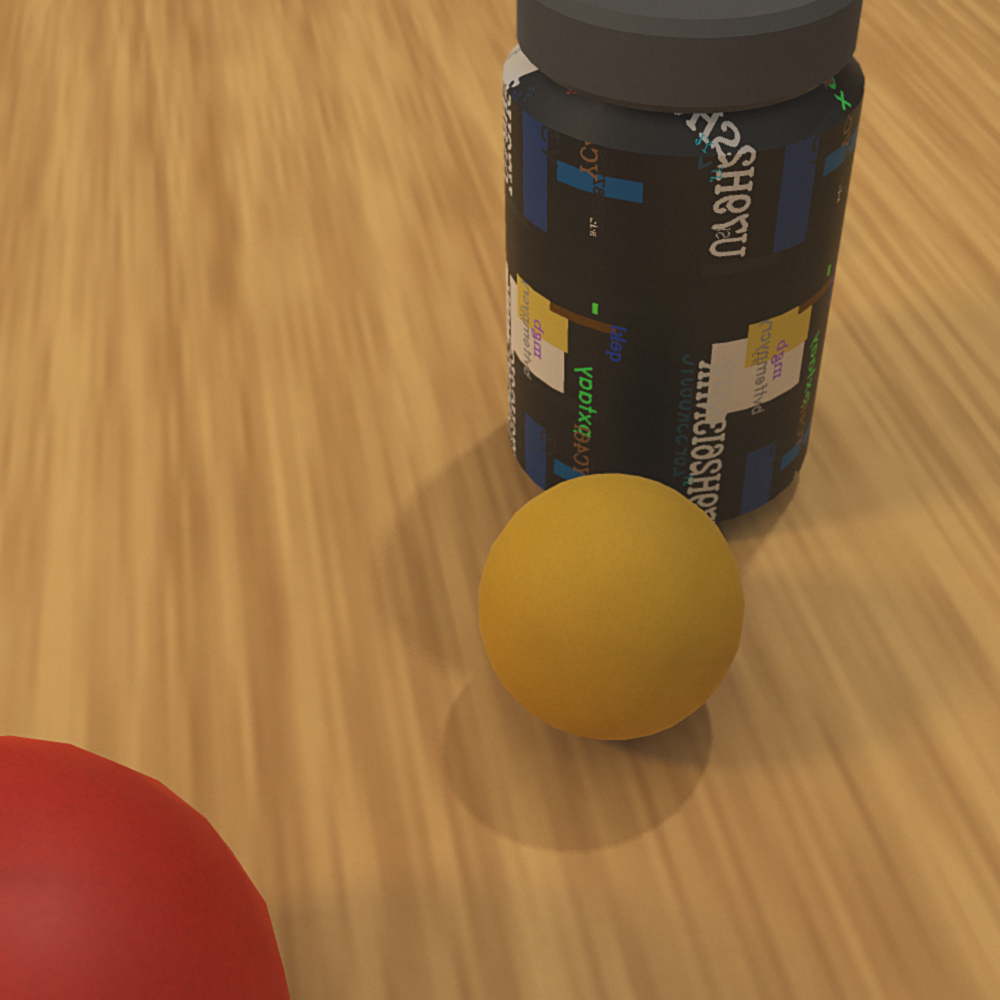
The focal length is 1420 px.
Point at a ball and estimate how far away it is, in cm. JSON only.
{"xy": [611, 607], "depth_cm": 21.2}
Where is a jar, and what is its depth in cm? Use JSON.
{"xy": [674, 236], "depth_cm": 23.0}
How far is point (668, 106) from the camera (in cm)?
21.8
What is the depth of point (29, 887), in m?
0.14
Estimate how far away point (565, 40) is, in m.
0.22
